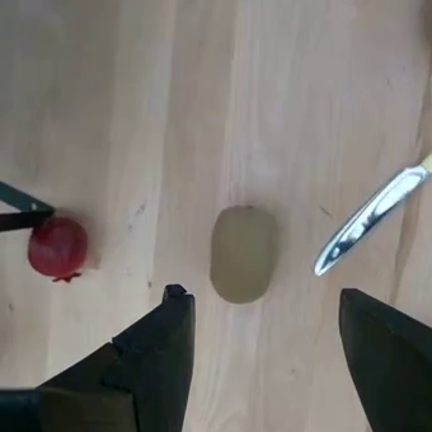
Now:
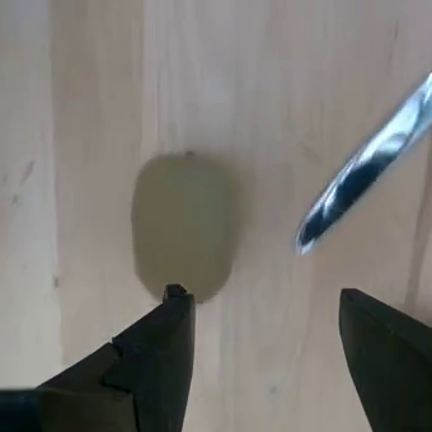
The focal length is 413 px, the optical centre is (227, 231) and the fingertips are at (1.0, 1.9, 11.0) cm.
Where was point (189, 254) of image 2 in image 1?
[246, 269]
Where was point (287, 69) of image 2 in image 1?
[313, 158]
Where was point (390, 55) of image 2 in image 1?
[379, 154]
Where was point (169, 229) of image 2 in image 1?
[235, 253]
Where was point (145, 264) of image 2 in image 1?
[216, 277]
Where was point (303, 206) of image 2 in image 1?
[319, 245]
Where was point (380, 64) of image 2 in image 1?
[372, 159]
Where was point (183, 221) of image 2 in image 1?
[244, 249]
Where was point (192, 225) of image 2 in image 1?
[249, 252]
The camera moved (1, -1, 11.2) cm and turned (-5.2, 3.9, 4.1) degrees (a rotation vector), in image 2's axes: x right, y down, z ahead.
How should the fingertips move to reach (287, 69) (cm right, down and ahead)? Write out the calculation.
Same point in image 1: (313, 158)
Lens distortion: small
Corrected for the turn = (313, 158) rotated by (5.2, -3.9, -4.1) degrees = (279, 115)
Disparity in y = 115 − 69 = 46 px
Pixels from centre = 115 − 231 = -116 px
Depth = (focal length × move down − pixels from centre × move ahead) ÷ disparity = (413 × (-1) − (-116) × 11.2) ÷ 46 = (-413 − (-1299.2)) ÷ 46 = 886.2 ÷ 46 = 19.3 cm
Right of the camera = (x − centre x) × depth ÷ focal length = (287 − 227) × 19.3 ÷ 413 = 2.8 cm
Down from the camera = (y − centre y) × depth ÷ focal length = (69 − 231) × 19.3 ÷ 413 = -7.6 cm
Offset = (right, down, depth) − fingertips = (2.8, -7.6, 19.3) − (1.0, 1.9, 11.0) = (1.8, -9.5, 8.3) cm
Between the fingers? no
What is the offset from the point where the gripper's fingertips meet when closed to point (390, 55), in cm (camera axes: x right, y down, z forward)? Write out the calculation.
Same point in image 1: (379, 154)
Lens distortion: small
Corrected for the turn = (379, 154) rotated by (5.2, -3.9, -4.1) degrees = (344, 107)
Disparity in y = 107 − 55 = 52 px
Pixels from centre = 107 − 231 = -124 px
Depth = (focal length × move down − pixels from centre × move ahead) ÷ disparity = (413 × (-1) − (-124) × 11.2) ÷ 52 = (-413 − (-1388.8)) ÷ 52 = 975.8 ÷ 52 = 18.8 cm
Right of the camera = (x − centre x) × depth ÷ focal length = (390 − 227) × 18.8 ÷ 413 = 7.4 cm
Down from the camera = (y − centre y) × depth ÷ focal length = (55 − 231) × 18.8 ÷ 413 = -8.0 cm
Offset = (right, down, depth) − fingertips = (7.4, -8.0, 18.8) − (1.0, 1.9, 11.0) = (6.4, -9.9, 7.8) cm
Between the fingers? no
